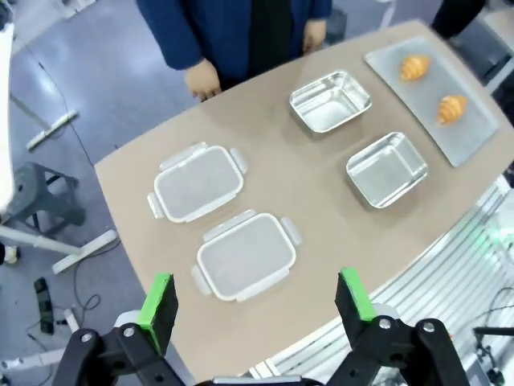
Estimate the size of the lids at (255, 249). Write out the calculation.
Real size ≈ 23.6 cm
Edges: (196, 282), (295, 228)
Apparent size = √((295 − 196)² + (282 − 228)²) = 113 px
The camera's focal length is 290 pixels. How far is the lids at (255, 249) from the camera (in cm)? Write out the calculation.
Distance = focal length × real size ÷ apparent size = 290 × 23.6 ÷ 113 = 60.6 cm
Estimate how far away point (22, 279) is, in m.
1.434
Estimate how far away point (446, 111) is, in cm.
66.8
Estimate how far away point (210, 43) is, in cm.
65.3
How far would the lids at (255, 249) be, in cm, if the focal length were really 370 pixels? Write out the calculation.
Distance = focal length × real size ÷ apparent size = 370 × 23.6 ÷ 113 = 77.3 cm
